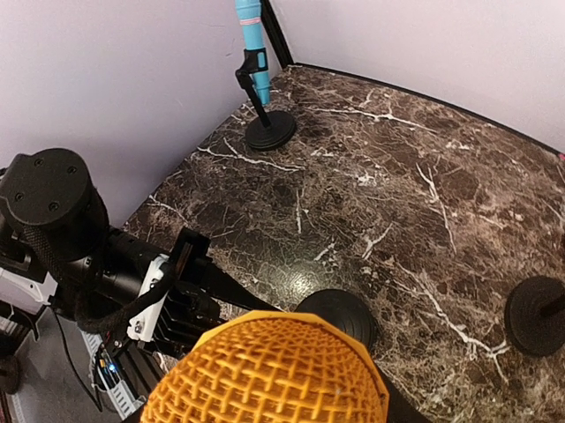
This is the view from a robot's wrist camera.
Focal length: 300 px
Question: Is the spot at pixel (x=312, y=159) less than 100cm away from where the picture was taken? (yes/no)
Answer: yes

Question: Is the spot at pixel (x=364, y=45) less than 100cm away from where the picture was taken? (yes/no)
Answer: yes

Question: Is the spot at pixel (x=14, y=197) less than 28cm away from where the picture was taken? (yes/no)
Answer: yes

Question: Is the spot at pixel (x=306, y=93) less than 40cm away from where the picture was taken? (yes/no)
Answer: no

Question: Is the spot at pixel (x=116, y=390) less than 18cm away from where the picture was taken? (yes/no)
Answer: no

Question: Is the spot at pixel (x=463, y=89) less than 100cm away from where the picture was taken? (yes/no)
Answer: yes

